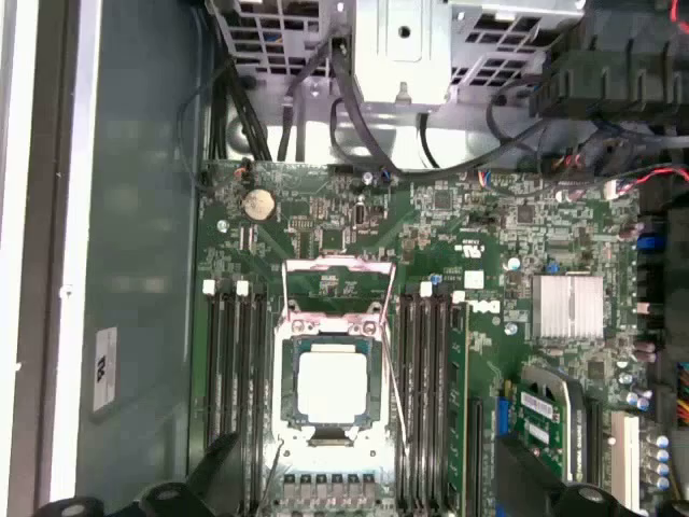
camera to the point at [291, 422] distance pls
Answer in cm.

~27.1 centimetres.

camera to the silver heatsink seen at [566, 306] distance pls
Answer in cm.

~28.2 centimetres.

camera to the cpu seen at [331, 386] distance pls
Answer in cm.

~26.5 centimetres.

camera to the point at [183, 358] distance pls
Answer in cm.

~26.0 centimetres.

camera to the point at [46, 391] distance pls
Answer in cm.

~13.3 centimetres.

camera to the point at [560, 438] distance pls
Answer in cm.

~21.8 centimetres.

